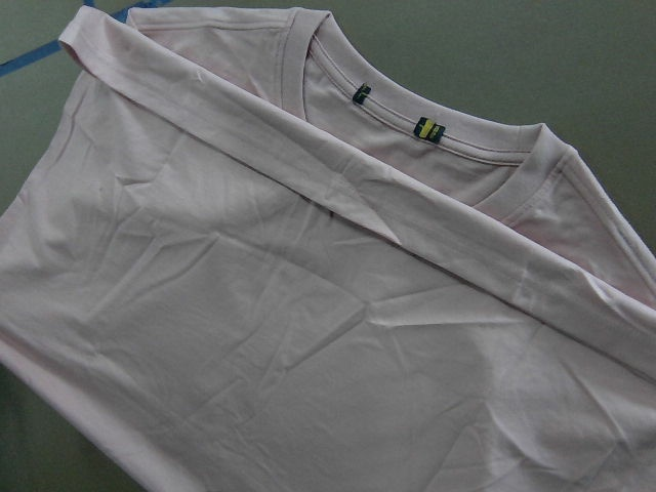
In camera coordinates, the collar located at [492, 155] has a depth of 28.0 cm.
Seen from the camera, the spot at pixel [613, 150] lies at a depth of 26.1 cm.
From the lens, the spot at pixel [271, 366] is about 31.5 cm away.
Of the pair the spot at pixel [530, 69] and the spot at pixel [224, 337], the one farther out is the spot at pixel [224, 337].
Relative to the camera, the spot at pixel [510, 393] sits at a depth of 27.4 cm.
